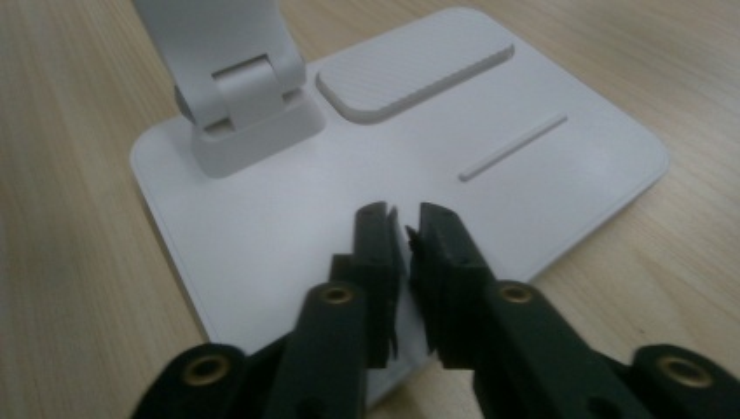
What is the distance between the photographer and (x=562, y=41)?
0.678 ft

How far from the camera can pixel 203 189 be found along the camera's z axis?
129 millimetres

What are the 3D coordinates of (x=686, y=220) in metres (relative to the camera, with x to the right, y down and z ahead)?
(0.119, 0.004, 0.142)

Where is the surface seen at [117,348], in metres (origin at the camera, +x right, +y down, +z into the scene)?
(-0.076, 0.042, 0.114)

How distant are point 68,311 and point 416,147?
12.8 centimetres

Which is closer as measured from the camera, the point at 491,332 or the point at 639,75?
the point at 491,332

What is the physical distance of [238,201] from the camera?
0.415ft

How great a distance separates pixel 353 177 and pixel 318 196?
0.046 ft

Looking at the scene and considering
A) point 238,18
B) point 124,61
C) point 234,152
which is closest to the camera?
point 238,18

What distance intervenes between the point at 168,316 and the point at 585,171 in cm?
15.0

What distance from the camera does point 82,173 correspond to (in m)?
0.152

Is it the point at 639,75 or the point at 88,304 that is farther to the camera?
the point at 639,75

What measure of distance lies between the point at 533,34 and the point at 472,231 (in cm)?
15.0

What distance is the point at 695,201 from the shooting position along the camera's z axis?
0.147 metres

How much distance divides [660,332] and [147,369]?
15.7 cm

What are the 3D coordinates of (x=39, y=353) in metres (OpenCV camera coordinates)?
(-0.099, 0.043, 0.113)

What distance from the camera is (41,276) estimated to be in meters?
0.127

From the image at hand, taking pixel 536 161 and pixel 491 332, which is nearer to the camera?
pixel 491 332

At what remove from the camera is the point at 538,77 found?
0.162 metres

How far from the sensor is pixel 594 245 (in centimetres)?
13.6

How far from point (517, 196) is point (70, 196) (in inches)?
6.58

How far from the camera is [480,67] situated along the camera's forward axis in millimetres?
163

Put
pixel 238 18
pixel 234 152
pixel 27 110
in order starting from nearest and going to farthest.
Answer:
pixel 238 18, pixel 234 152, pixel 27 110
